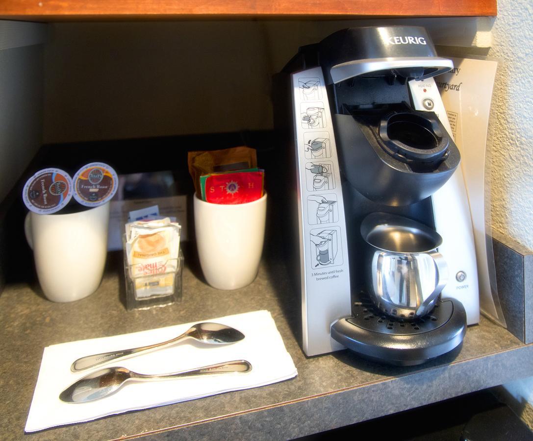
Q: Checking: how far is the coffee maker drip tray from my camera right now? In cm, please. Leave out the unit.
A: 49.7
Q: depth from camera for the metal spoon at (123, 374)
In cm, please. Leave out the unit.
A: 50.0
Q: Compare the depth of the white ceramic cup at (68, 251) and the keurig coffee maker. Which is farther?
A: white ceramic cup
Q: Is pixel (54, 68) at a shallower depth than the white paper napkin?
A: No.
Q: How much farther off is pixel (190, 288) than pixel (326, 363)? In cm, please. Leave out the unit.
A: 11.4
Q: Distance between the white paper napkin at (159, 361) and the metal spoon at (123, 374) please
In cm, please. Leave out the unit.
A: 3.5
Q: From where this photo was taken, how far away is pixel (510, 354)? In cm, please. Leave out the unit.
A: 53.4
